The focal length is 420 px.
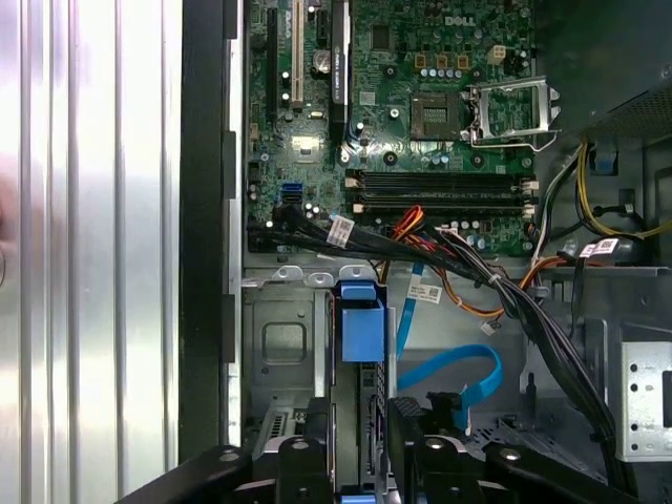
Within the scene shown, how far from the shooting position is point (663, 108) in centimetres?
27.4

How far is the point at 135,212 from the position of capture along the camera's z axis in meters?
0.363

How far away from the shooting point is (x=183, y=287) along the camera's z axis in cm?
18.8

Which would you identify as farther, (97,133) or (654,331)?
(97,133)

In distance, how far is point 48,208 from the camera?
360 mm

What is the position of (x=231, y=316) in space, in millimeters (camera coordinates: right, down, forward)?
(-48, 28, 194)

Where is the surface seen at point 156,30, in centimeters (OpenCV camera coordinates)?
(-15.7, -20.0, 36.6)

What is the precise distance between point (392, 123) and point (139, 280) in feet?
0.846

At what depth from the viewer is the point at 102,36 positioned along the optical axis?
1.189 ft

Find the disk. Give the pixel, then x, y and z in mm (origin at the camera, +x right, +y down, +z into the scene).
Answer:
(360, 334), at (14, 39, 209)

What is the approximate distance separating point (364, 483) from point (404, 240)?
6.42 inches

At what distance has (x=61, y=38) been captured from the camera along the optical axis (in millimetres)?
360

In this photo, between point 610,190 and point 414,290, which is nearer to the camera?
point 414,290

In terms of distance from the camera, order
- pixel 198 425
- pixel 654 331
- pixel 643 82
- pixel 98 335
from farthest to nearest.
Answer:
pixel 98 335, pixel 643 82, pixel 654 331, pixel 198 425

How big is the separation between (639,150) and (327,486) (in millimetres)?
424

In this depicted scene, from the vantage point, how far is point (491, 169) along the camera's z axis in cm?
35.8

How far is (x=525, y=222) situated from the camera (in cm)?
35.8

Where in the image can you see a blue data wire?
(485,389)

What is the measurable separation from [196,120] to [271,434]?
0.746 feet
